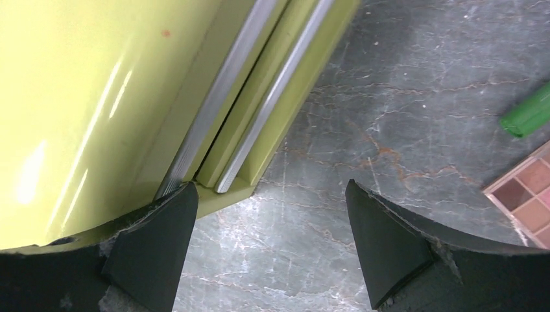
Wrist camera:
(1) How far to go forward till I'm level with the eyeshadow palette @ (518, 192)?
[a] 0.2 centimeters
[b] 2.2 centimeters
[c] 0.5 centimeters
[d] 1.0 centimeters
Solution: b
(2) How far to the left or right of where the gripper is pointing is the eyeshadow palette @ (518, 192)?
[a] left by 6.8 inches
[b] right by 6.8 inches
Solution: b
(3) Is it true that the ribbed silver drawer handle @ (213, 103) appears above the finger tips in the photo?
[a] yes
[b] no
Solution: a
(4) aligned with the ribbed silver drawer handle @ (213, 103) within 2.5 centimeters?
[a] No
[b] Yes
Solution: a
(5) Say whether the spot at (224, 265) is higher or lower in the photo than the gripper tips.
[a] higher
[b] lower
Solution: b
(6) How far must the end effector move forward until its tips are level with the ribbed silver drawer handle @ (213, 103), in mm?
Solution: 13 millimeters
